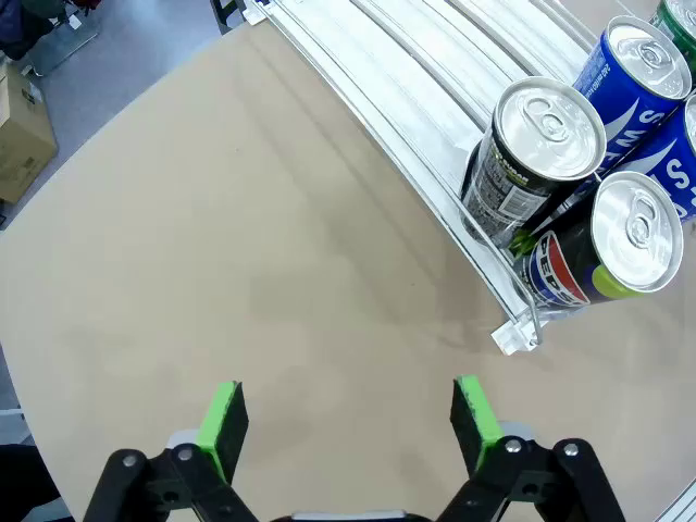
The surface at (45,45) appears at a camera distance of 163.7 cm.
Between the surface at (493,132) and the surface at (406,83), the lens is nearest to the surface at (493,132).
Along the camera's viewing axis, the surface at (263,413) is 25.8 cm out.
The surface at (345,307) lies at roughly 26.6 cm from the camera.
